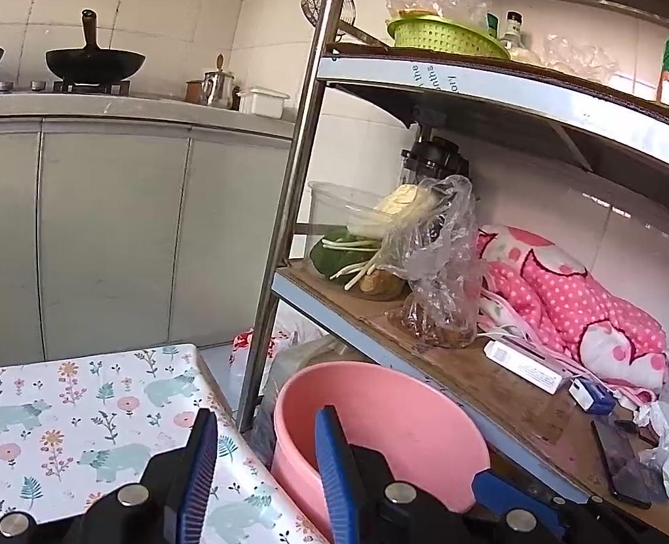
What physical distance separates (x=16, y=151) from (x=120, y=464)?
804 millimetres

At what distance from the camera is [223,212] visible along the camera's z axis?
115.3cm

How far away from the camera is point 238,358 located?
1.073 meters

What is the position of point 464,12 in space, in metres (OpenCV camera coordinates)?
(0.201, -0.375, 0.474)

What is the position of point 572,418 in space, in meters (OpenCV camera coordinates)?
(0.338, 0.186, 0.463)

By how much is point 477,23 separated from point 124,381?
26.19 inches

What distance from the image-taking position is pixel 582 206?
702 mm

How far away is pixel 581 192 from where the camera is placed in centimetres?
70.1

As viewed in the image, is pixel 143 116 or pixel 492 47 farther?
pixel 143 116

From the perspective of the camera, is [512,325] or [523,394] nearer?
[523,394]

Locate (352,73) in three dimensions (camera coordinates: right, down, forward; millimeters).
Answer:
(39, -313, 583)

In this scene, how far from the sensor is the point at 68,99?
717 mm

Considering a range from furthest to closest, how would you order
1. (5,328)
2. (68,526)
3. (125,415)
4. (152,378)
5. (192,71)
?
(192,71), (5,328), (152,378), (125,415), (68,526)

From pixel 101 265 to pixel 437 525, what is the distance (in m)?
1.077

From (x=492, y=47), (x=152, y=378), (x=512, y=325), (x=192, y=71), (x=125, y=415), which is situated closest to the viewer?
(x=125, y=415)

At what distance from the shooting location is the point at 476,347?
1.929 ft

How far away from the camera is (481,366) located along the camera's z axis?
1.750 feet

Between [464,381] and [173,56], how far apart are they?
5.069 ft

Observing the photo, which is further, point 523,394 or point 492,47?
point 492,47

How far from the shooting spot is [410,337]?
1.879ft

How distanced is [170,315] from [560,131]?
1.111 meters

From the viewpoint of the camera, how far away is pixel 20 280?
779 millimetres

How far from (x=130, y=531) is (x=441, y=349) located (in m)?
0.535
